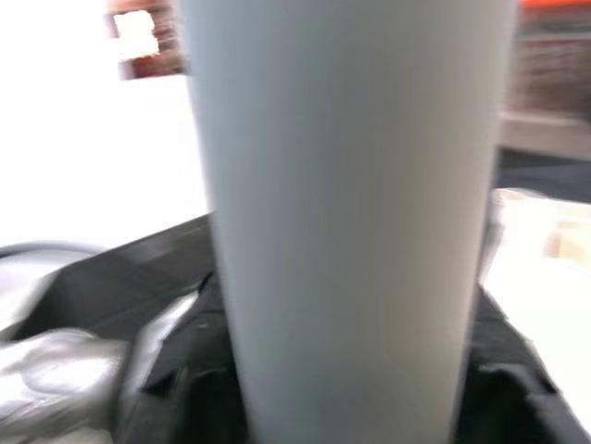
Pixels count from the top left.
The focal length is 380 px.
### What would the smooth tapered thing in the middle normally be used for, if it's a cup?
holding drinks

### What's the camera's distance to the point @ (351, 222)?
It's roughly 0.051 m from the lens.

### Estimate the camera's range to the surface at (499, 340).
Roughly 0.063 m.

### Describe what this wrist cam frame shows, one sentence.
A blurry close-up of a smooth grey, tapered cup-like object fills the centre, with black gripper parts behind it, something shiny and silvery at lower left, and an overexposed white background.

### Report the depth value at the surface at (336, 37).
Around 0.042 m.

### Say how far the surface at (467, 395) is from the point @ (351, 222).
Approximately 0.037 m.

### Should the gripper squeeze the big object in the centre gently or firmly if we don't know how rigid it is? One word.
Gently

